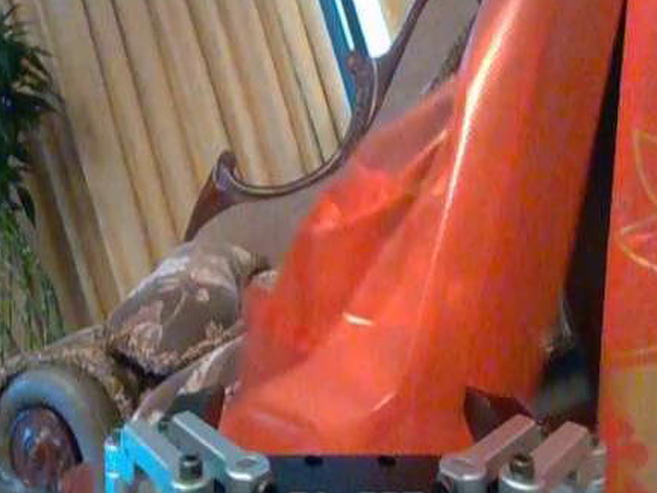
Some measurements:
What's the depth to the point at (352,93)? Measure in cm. 237.8
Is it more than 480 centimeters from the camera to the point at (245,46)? No
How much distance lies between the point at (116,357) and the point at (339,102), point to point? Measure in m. 1.547
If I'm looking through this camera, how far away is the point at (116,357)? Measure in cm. 111.8
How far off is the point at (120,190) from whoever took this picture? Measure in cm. 257.4
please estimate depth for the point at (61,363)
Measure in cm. 105.6
